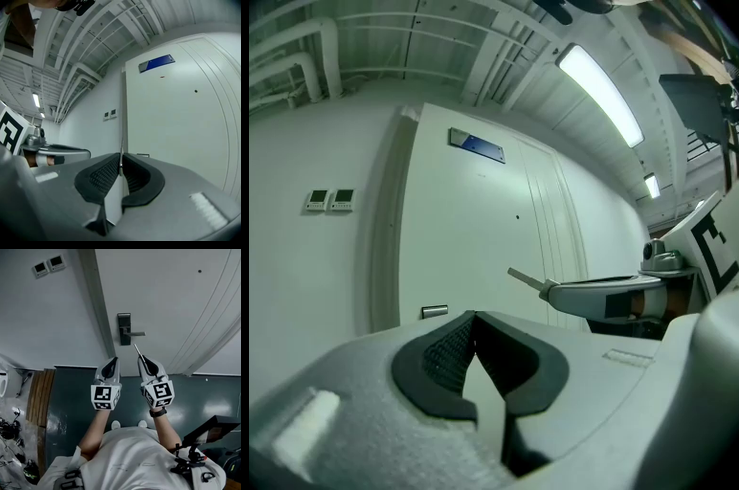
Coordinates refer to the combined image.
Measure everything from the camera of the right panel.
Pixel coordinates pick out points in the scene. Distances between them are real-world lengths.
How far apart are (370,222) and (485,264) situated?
407 mm

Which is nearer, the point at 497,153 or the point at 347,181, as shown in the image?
the point at 347,181

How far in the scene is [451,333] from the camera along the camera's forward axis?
2.89 inches

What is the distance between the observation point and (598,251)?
101.8 cm

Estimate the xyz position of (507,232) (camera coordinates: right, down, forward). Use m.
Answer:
(0.053, -0.045, 0.549)

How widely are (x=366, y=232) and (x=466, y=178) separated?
1.294ft

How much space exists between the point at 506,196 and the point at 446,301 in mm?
464

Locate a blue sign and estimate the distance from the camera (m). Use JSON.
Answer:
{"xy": [478, 146], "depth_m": 0.558}

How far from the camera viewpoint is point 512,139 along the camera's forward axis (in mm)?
734

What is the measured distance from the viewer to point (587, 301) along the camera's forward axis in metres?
0.110

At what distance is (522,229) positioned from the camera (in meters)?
0.602

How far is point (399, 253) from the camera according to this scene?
31.9 centimetres

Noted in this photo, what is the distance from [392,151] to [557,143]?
1340mm

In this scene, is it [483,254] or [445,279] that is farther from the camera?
[483,254]

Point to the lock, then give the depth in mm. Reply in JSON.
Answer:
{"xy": [434, 311], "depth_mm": 336}

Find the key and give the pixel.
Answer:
(526, 279)

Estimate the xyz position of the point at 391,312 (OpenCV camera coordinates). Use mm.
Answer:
(-299, 207, 340)

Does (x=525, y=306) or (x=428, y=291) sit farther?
(x=525, y=306)

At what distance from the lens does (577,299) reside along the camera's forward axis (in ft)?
0.385

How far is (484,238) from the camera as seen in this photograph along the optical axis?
48.4 cm
